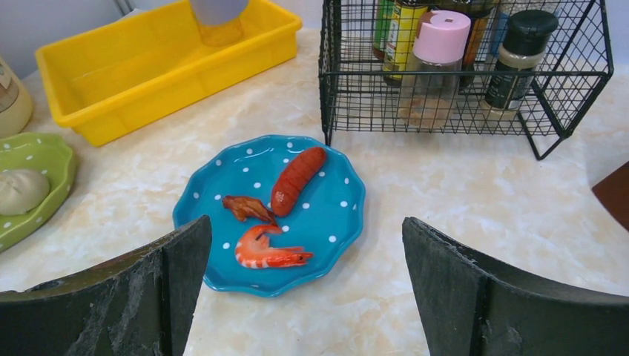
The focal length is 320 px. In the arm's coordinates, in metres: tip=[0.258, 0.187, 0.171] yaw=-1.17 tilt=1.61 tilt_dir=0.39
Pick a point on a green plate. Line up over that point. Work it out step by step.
Green plate: pixel (52, 159)
Going straight down, the gripper lands at: (326, 333)
Error right in the picture ≈ -0.354 m
Error up in the picture ≈ 0.218 m
Picture right, in the arm's axes = (cos(yaw), sin(yaw)) = (cos(-1.17), sin(-1.17)) = (0.390, -0.921)
Picture up, in the arm's axes = (-sin(yaw), cos(yaw)) = (0.921, 0.390)
Move = error right · picture right + error up · picture up = -0.354 · (0.390, -0.921) + 0.218 · (0.921, 0.390) = (0.063, 0.411) m
New position = tip + move = (0.258, 0.187) + (0.063, 0.411) = (0.321, 0.598) m
Distance to move = √(0.063² + 0.411²) = 0.416 m
Lined up before moving (within 0.02 m)? 0.416 ≥ 0.02, so no
